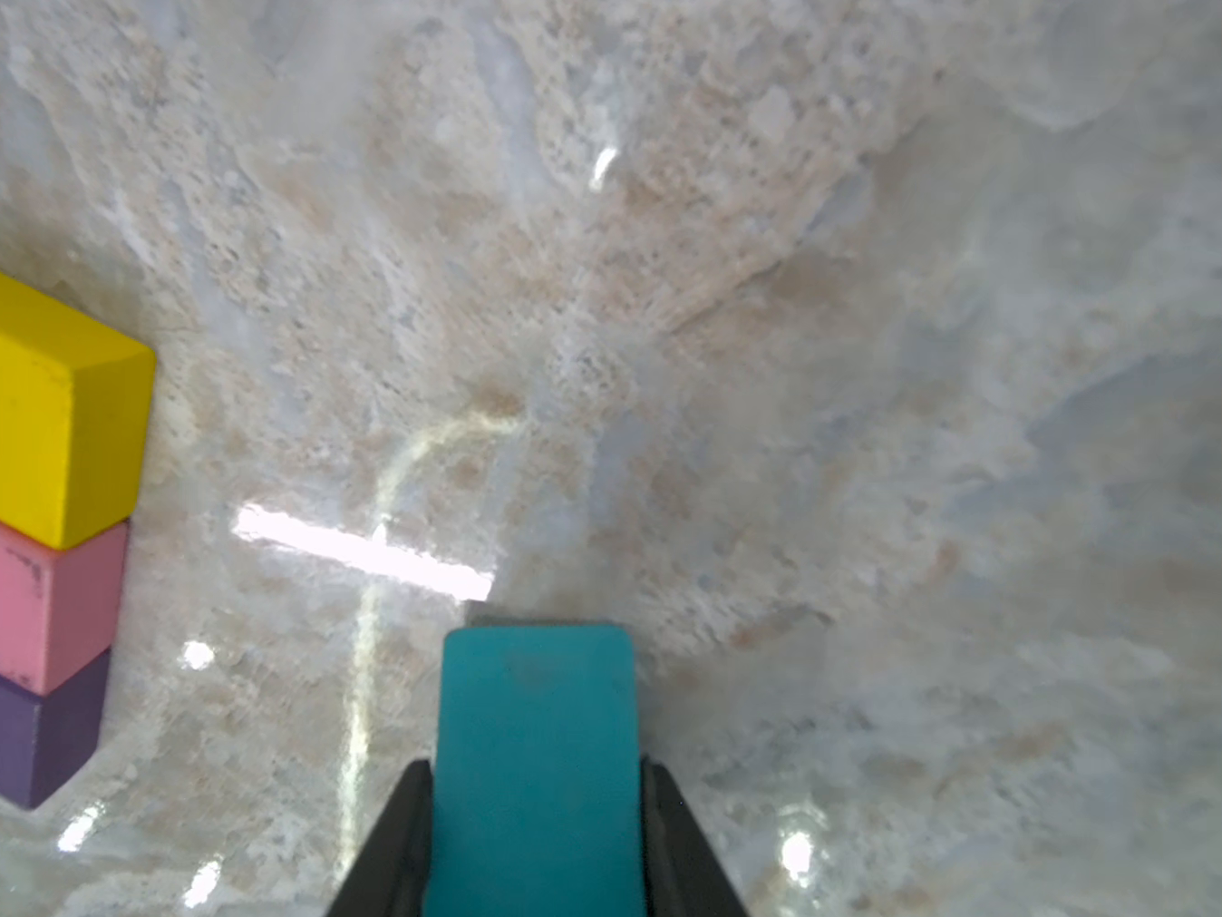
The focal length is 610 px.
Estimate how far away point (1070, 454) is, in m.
0.076
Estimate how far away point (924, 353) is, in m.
0.076
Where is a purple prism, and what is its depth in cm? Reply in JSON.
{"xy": [5, 735], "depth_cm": 11.0}
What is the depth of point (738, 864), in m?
0.105
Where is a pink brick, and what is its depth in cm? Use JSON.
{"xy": [17, 602], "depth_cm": 9.9}
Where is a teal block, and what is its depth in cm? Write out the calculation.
Pixel: (538, 822)
Opposite edges: (434, 795), (639, 801)
Apparent size = √((639 - 434)² + (801 - 795)²) = 205 px
True size ≈ 2.8 cm
Depth = focal length × true size / apparent size = 610 × 2.8 / 205 = 8.3 cm
